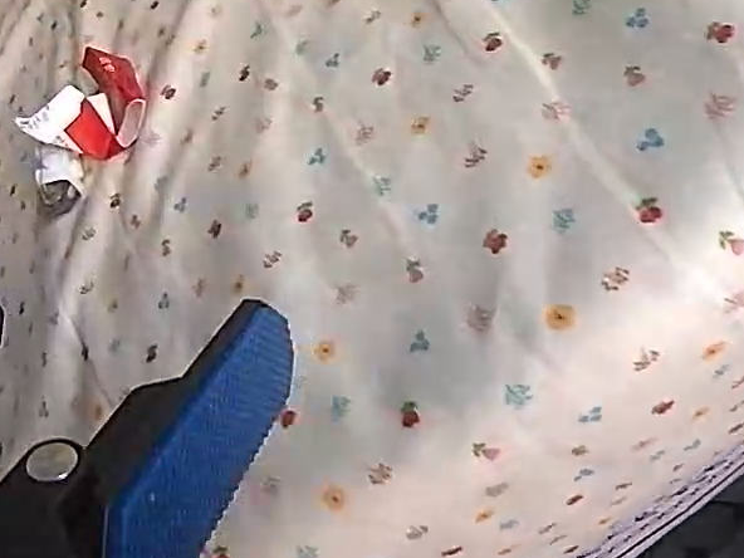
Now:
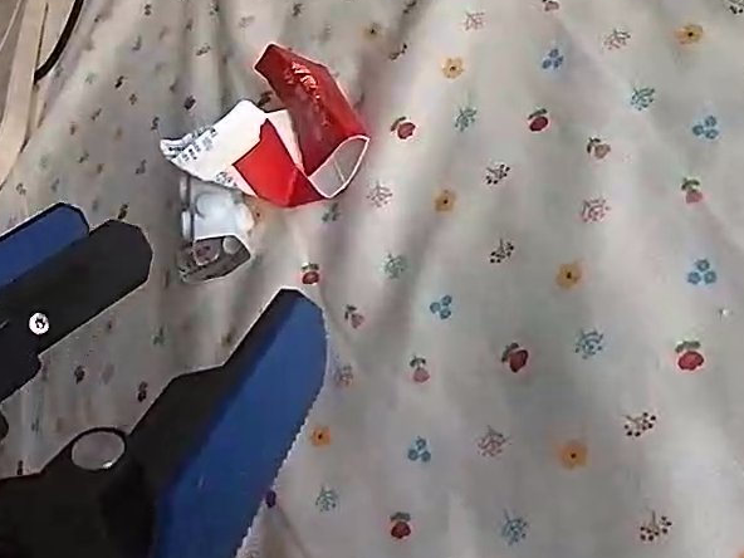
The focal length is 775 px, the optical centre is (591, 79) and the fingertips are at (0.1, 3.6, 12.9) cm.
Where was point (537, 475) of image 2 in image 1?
[220, 303]
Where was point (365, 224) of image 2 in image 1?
[143, 160]
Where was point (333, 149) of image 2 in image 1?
[125, 113]
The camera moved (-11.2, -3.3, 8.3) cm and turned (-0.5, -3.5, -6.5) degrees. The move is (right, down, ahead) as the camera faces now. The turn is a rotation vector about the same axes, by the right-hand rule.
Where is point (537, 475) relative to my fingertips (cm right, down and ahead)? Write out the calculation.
Same point in image 1: (220, 303)
Lens distortion: too large to triangulate
Depth by eye ≈ 17.0 cm
Right of the camera ≈ -1.3 cm
Down from the camera ≈ 9.6 cm
From the fingertips = (right, down, depth) - fingertips = (-1.3, 9.6, 17.0) - (0.1, 3.6, 12.9) = (-1.4, 6.0, 4.1) cm
Between the fingers? no
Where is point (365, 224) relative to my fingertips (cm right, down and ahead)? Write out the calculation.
Same point in image 1: (143, 160)
Lens distortion: too large to triangulate
Depth by eye ≈ 23.1 cm
Right of the camera ≈ -7.0 cm
Down from the camera ≈ 4.5 cm
From the fingertips = (right, down, depth) - fingertips = (-7.0, 4.5, 23.1) - (0.1, 3.6, 12.9) = (-7.1, 0.9, 10.2) cm
Between the fingers? no
